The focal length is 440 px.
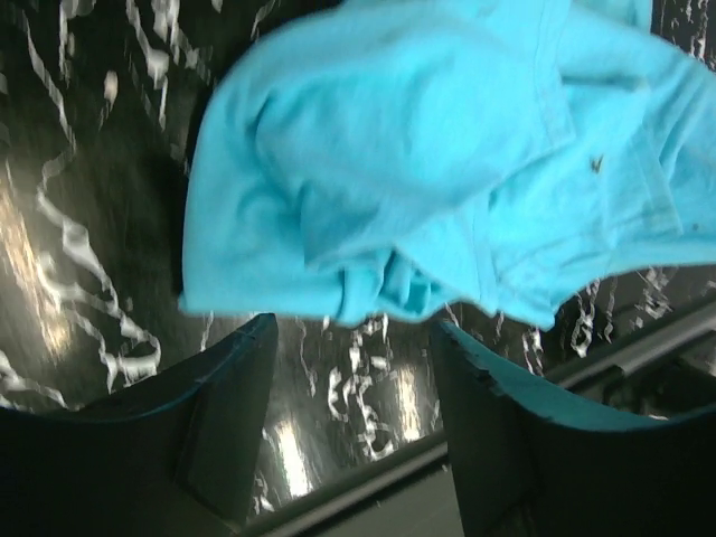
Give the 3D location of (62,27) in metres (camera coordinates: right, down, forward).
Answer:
(-0.114, -0.094, 0.166)

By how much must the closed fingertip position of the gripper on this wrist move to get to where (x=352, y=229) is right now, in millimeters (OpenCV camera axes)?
(-1, -39, 51)

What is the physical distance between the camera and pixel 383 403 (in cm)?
30.1

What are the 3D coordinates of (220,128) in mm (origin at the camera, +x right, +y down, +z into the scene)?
(-59, -62, 186)

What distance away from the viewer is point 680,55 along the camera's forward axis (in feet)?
0.92

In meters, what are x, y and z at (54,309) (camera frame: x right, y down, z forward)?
(-0.136, 0.016, 0.192)

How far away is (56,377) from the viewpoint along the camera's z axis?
0.20m

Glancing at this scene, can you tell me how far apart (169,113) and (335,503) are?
273mm

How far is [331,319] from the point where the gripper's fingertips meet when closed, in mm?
113

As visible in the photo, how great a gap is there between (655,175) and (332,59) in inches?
9.35

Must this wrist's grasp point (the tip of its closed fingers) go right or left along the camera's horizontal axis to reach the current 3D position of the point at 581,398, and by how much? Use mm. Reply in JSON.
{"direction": "right", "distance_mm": 45}

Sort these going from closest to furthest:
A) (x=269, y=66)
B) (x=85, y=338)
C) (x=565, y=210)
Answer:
(x=269, y=66)
(x=85, y=338)
(x=565, y=210)

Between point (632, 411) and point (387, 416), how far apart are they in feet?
1.01

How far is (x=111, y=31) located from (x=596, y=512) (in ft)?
0.71

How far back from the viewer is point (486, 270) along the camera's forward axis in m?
0.26

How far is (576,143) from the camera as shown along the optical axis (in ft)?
0.85

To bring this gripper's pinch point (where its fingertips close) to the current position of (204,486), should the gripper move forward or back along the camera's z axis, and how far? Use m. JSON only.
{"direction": "back", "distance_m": 0.068}

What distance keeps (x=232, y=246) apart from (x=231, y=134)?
0.05 meters

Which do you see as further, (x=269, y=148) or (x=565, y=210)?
(x=565, y=210)

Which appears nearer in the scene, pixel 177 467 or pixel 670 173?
pixel 177 467

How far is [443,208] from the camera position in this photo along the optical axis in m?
0.21

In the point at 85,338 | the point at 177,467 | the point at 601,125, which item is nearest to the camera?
the point at 177,467

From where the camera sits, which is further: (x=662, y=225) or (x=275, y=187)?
(x=662, y=225)

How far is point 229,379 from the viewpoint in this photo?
0.309 feet

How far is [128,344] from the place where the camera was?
0.692 ft

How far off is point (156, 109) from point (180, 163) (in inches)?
0.97

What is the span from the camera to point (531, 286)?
31.2 centimetres
